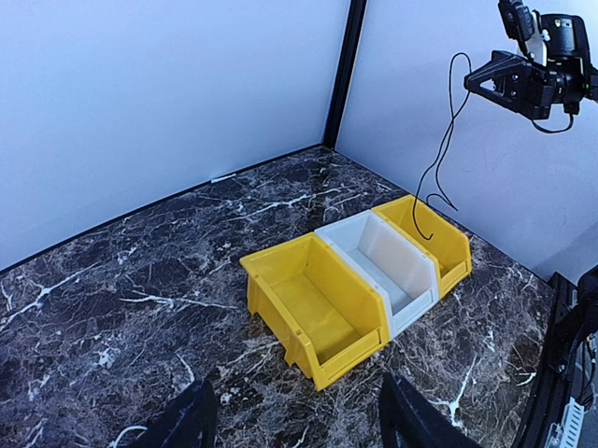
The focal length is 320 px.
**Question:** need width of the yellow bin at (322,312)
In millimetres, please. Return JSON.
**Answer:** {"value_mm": 126}

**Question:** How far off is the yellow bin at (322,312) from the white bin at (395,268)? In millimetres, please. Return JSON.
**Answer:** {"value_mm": 143}

